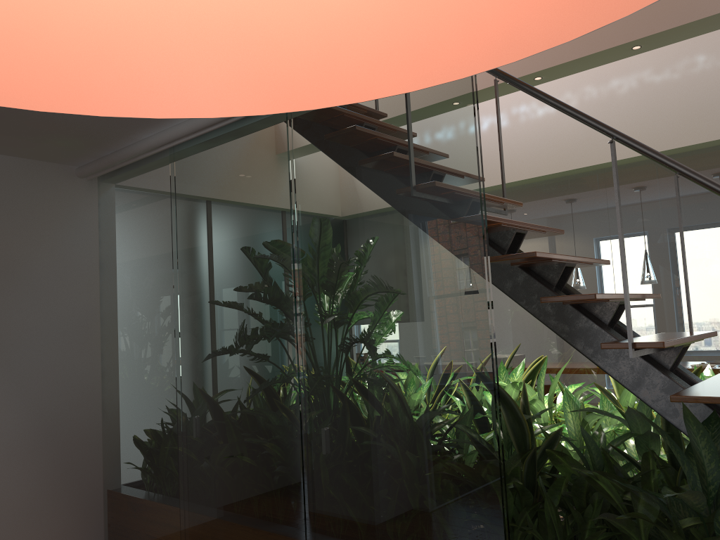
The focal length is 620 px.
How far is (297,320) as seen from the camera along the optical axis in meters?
2.65

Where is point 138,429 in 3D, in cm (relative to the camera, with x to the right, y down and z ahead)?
(-125, 90, 351)

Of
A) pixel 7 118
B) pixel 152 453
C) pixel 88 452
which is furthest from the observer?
pixel 88 452

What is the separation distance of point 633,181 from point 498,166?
3.11ft

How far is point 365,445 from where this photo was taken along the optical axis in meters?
2.39

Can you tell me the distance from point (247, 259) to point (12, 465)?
1832 millimetres

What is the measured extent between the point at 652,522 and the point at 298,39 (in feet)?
6.43

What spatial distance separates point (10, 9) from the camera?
240mm

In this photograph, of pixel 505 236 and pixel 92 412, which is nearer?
pixel 505 236

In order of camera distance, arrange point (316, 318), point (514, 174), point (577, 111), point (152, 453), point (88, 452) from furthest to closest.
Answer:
point (514, 174) → point (88, 452) → point (152, 453) → point (316, 318) → point (577, 111)

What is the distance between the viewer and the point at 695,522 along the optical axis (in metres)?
1.86

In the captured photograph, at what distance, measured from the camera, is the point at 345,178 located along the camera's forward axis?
2.50 m

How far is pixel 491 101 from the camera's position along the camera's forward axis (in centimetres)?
470

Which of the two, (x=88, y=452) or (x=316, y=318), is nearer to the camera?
(x=316, y=318)

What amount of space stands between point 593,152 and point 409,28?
14.0 feet

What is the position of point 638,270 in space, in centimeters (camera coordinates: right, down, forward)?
(184, 0, 412)

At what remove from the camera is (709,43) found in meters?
3.75

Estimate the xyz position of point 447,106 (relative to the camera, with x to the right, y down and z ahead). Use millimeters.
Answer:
(308, -575, 2194)

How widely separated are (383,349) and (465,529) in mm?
677

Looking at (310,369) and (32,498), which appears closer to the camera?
(310,369)

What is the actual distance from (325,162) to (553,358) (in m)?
2.67

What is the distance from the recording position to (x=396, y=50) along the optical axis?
0.27 meters

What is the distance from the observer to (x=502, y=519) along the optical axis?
2.01 meters
